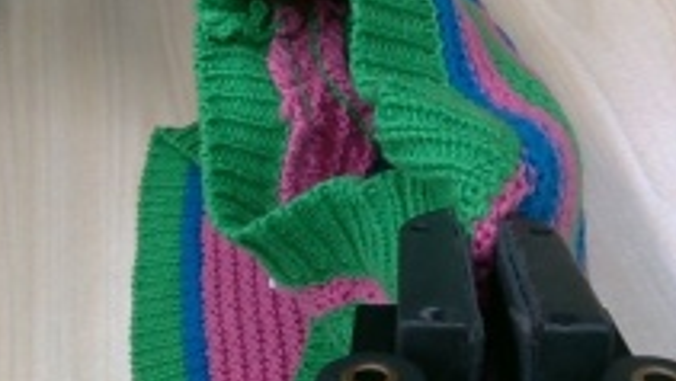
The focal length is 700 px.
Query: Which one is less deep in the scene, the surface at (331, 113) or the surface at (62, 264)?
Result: surface at (331, 113)
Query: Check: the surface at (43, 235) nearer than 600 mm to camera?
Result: yes
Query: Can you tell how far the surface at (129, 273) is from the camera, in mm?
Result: 246
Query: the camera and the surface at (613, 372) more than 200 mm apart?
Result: no
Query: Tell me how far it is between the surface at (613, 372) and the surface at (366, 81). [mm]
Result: 70
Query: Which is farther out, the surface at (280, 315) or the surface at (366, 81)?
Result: surface at (280, 315)
